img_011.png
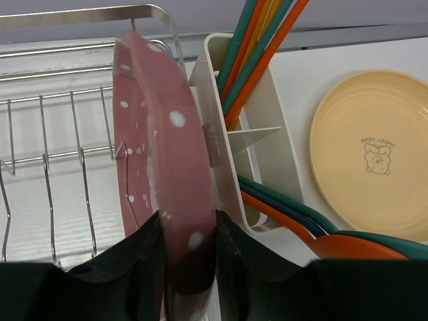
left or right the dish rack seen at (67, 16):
Left.
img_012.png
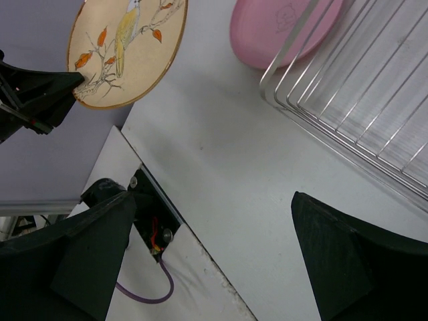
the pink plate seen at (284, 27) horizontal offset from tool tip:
Right 11.9 cm.
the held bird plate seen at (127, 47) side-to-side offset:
Left 10.5 cm.
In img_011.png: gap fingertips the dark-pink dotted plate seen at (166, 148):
5.1 cm.
